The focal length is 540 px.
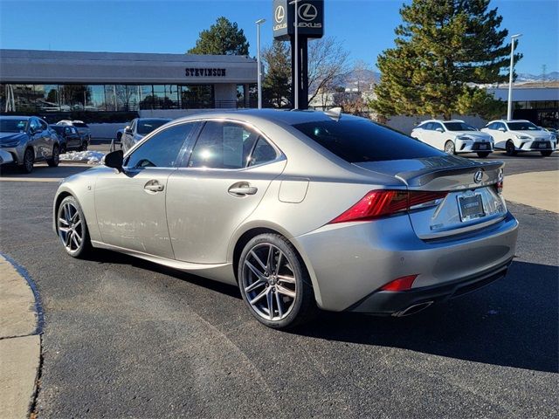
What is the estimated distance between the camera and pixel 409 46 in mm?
37594

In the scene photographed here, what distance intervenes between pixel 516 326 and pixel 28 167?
14726 mm

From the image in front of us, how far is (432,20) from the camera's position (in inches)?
1423

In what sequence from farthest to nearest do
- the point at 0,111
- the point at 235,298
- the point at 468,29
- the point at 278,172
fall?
1. the point at 0,111
2. the point at 468,29
3. the point at 235,298
4. the point at 278,172

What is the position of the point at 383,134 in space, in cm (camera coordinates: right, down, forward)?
(87, -63, 448)

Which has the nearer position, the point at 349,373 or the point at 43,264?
the point at 349,373

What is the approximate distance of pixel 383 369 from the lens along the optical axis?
3.36 meters

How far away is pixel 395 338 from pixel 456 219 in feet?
3.15

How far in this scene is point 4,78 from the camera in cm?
4181

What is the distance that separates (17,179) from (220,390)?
42.3 ft

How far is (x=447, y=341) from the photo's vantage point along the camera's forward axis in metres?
3.75

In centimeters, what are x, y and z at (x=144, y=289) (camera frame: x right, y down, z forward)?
(-124, 73, 491)

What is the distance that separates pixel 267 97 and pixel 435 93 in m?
26.8

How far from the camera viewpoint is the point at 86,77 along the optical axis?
4391 centimetres

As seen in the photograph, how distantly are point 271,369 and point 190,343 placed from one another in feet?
2.27

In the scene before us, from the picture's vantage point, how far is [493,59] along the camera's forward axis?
35719 mm

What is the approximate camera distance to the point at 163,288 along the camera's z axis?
4.93 m

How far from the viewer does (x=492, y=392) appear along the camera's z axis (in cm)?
307

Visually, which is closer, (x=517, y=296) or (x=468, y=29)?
(x=517, y=296)

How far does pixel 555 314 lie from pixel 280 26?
2994cm

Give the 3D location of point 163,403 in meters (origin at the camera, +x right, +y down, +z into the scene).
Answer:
(-0.65, 1.08, 2.98)

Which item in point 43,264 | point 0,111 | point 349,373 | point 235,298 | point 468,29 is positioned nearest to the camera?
point 349,373

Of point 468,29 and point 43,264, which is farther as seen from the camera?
point 468,29
